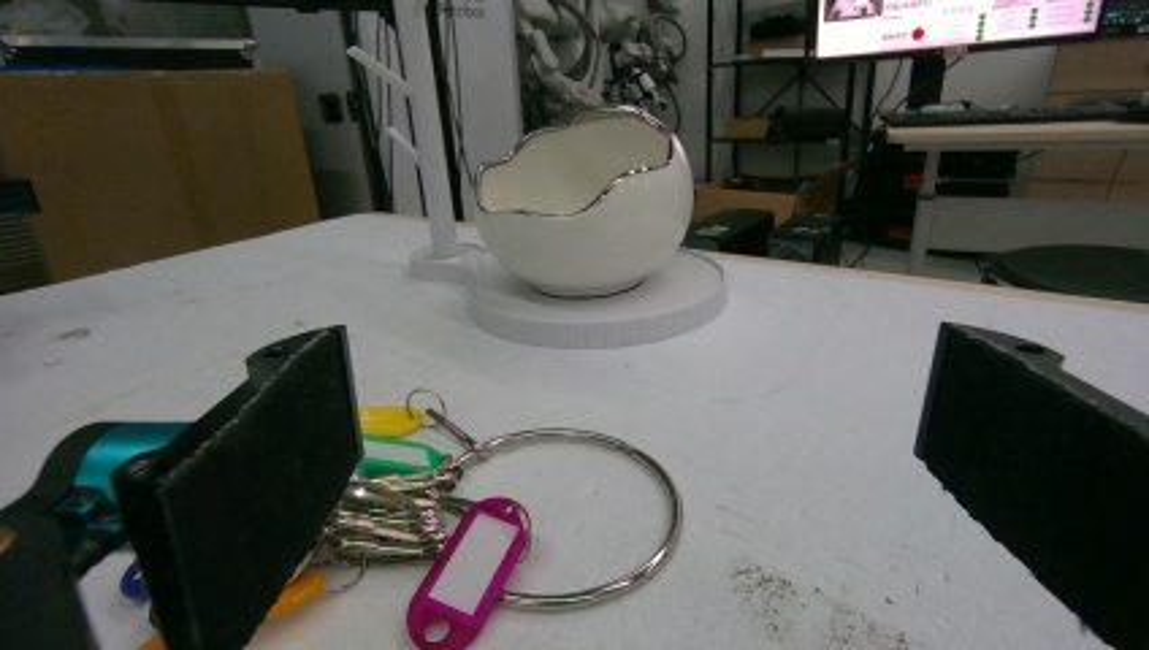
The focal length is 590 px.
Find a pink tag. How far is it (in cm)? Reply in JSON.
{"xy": [456, 597], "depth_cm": 16.0}
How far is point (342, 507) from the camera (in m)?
0.19
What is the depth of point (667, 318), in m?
0.32
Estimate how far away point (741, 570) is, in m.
0.17
